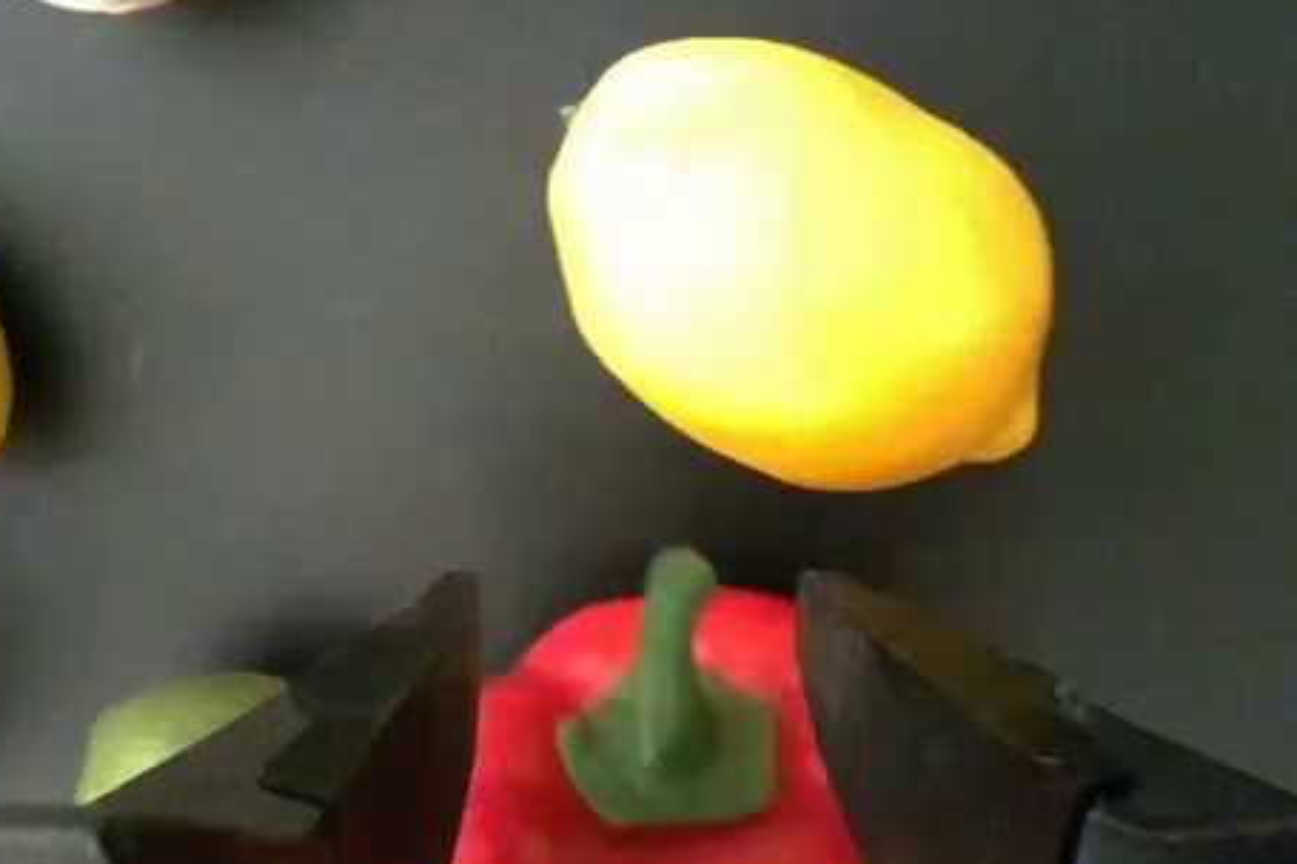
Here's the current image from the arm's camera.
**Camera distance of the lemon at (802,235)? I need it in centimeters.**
Looking through the camera, the lemon at (802,235) is about 10 cm away.

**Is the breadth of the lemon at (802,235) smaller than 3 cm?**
Nope

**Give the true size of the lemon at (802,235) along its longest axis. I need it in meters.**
A ruler laid along the lemon at (802,235) would read about 0.06 m.

